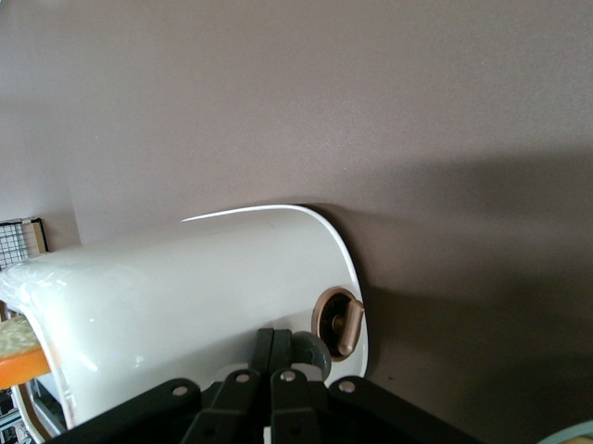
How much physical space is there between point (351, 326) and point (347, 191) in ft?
0.269

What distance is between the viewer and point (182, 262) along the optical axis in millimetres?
160

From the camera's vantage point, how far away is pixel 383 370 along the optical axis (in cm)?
22.9

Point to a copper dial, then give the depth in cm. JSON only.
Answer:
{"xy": [339, 320], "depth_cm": 19.0}

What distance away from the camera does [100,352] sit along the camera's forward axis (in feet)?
0.428

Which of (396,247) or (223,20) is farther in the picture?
(223,20)

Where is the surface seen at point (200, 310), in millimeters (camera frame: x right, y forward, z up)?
(-42, 149, -37)

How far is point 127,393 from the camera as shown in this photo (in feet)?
0.427

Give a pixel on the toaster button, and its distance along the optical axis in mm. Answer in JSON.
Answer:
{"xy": [315, 351], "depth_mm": 152}

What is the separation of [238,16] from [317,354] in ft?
0.795

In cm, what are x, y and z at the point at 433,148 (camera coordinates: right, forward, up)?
(6.8, 18.2, 3.8)

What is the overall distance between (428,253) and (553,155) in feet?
0.242

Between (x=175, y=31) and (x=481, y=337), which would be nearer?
(x=481, y=337)

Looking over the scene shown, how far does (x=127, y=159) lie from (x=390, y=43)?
35.8 cm

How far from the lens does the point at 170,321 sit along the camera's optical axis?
0.144 m

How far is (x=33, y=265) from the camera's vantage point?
0.163 m

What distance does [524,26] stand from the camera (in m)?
0.148

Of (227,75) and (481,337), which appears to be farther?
(227,75)

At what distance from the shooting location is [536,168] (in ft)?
0.505
